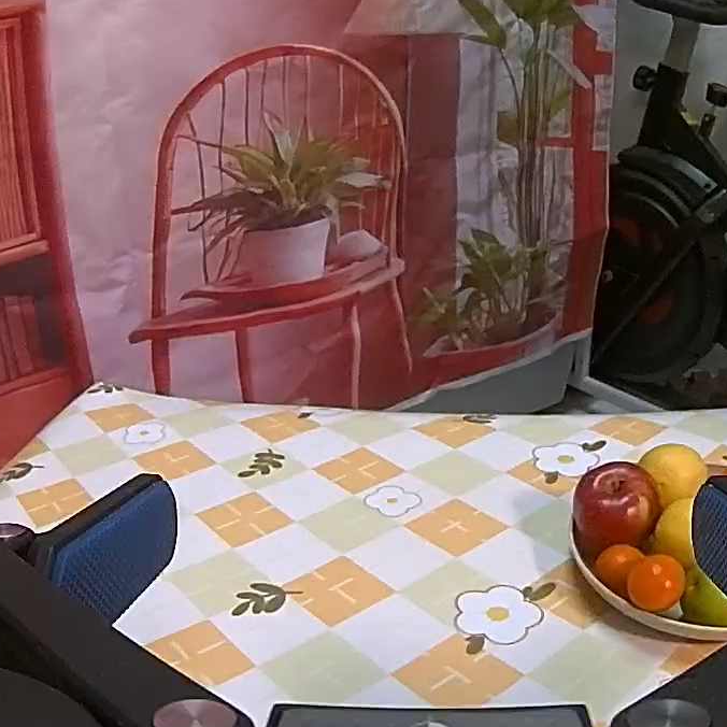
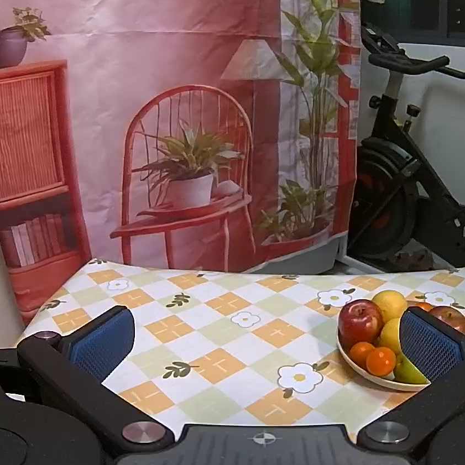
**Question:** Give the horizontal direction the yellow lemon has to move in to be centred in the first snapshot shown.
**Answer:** left

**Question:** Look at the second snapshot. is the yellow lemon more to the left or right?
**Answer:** right

